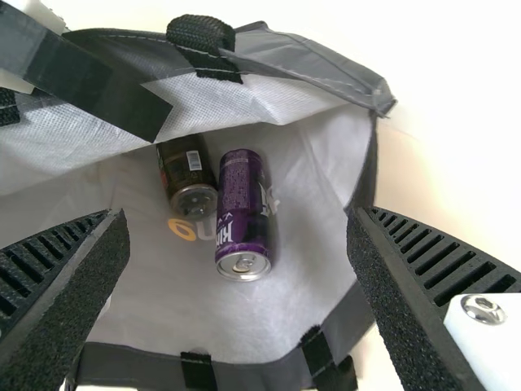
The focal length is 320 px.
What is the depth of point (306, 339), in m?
0.25
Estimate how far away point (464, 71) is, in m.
0.32
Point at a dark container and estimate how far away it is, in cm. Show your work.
Position in the image: (186, 173)
Opposite edges: (163, 185), (212, 170)
Apparent size = √((212 − 163)² + (185 − 170)²) = 51 px
Real size ≈ 6.1 cm
Depth = focal length × real size / apparent size = 320 × 6.1 / 51 = 38.3 cm
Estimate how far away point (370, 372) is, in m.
0.28
